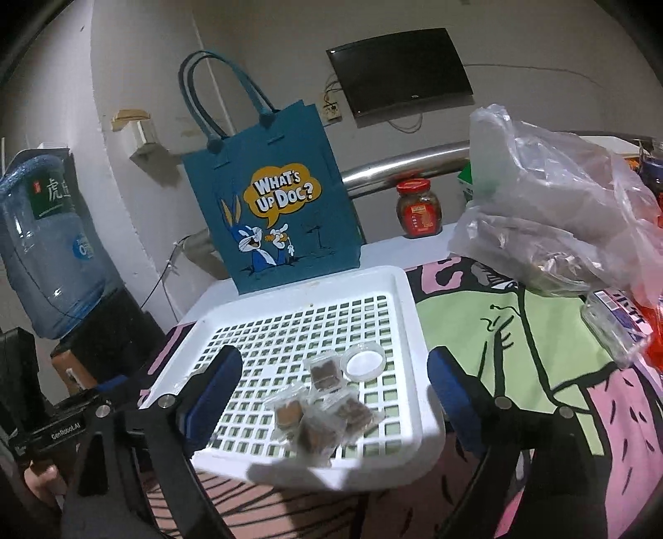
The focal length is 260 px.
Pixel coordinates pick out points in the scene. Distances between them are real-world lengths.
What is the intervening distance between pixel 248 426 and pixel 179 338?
0.299 m

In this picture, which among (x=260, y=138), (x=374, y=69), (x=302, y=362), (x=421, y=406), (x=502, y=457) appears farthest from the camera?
(x=374, y=69)

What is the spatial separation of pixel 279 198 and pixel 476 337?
368 millimetres

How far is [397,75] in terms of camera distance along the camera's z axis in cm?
107.3

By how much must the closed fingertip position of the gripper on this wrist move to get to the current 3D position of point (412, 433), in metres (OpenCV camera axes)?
(0.055, 0.073, 0.021)

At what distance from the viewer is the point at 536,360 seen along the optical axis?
0.158 meters

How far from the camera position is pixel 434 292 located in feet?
0.965

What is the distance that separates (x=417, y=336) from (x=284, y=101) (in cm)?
160.3

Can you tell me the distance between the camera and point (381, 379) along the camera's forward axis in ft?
0.666

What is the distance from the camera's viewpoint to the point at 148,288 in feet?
1.637

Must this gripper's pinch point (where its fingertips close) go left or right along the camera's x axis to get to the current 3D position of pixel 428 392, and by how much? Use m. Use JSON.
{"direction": "right", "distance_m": 0.063}

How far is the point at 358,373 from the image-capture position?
213 millimetres

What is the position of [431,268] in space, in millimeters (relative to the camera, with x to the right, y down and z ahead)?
(135, -13, 335)

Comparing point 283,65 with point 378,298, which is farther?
point 283,65

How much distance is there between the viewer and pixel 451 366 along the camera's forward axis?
9.1 centimetres

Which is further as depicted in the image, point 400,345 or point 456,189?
point 456,189

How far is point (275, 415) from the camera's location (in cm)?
18.3

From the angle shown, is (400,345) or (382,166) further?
(382,166)

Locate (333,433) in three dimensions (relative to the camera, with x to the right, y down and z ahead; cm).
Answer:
(0.0, 10.3, 14.7)

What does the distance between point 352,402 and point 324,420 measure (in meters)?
0.029

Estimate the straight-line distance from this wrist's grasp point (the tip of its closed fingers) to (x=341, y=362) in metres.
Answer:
0.109

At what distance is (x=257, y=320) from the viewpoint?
0.358 m

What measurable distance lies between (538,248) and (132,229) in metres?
0.705

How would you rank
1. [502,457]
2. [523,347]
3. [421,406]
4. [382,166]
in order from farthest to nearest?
[382,166], [523,347], [421,406], [502,457]

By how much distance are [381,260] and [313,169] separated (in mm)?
190

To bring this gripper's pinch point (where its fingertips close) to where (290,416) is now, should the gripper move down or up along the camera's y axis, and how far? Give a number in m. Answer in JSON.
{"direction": "down", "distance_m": 0.071}

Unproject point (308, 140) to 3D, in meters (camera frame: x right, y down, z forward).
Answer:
(-0.040, -0.218, 0.361)
